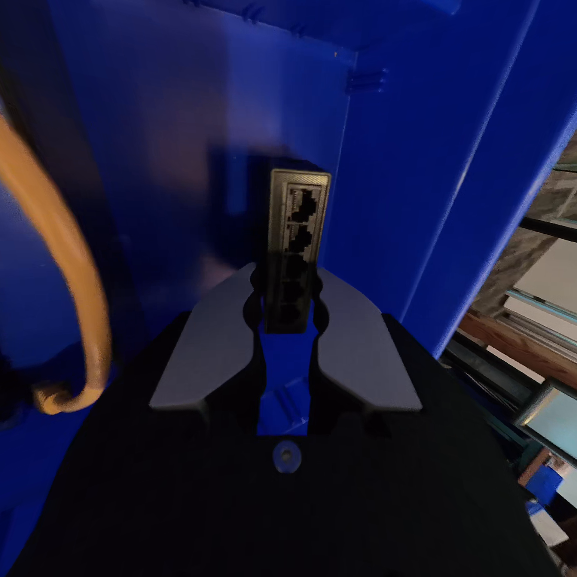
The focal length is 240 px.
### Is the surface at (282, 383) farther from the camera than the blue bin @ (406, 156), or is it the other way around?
surface at (282, 383)

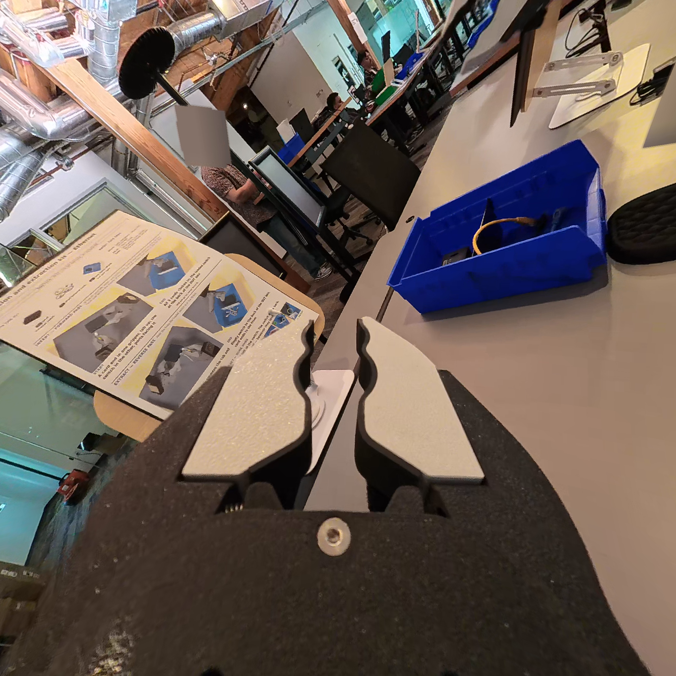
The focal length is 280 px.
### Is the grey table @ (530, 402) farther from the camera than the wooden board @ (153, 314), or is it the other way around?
wooden board

